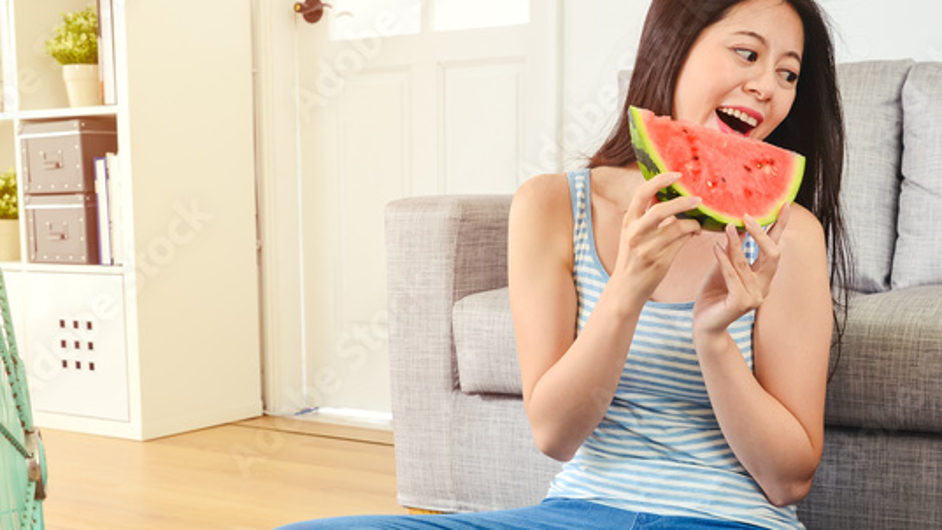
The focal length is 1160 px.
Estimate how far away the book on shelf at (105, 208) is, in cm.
344.7
